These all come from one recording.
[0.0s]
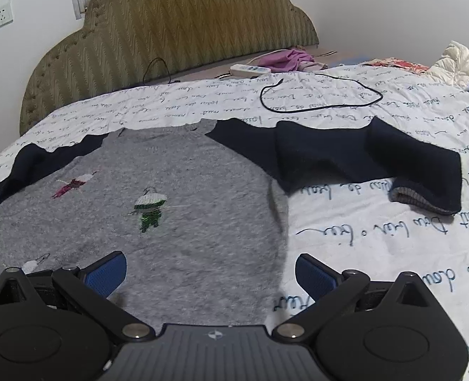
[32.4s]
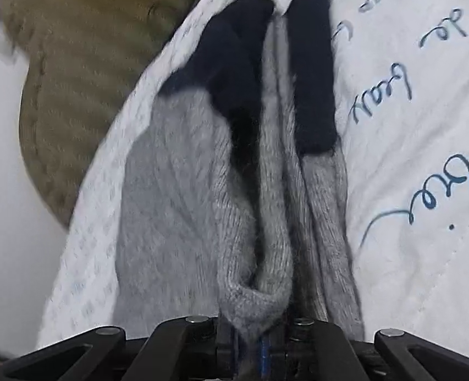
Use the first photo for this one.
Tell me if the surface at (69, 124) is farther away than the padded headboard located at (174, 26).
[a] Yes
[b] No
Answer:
b
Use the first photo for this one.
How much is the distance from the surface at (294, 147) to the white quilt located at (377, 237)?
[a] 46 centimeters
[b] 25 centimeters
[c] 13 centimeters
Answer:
c
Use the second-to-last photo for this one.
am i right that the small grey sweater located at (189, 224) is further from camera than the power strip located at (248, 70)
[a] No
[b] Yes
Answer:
a
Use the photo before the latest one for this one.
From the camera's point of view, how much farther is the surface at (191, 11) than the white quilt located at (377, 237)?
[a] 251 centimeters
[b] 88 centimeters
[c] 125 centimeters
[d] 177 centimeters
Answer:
b
